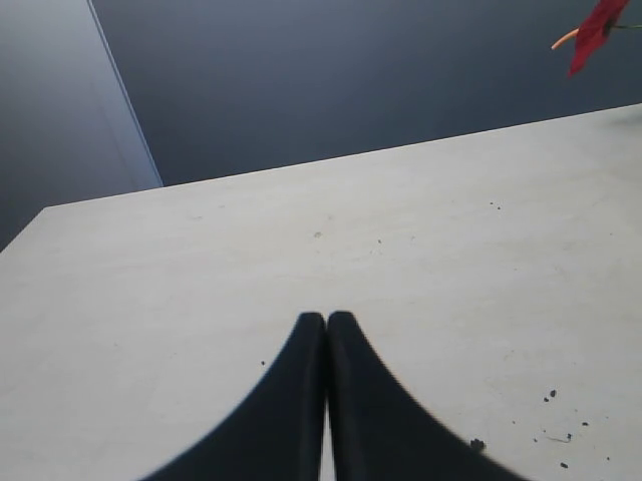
Question: Point to a red bloom. Answer in JSON.
Answer: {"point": [596, 36]}

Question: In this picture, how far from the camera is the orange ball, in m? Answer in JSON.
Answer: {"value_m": null}

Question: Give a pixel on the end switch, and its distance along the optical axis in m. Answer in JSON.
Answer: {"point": null, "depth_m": null}

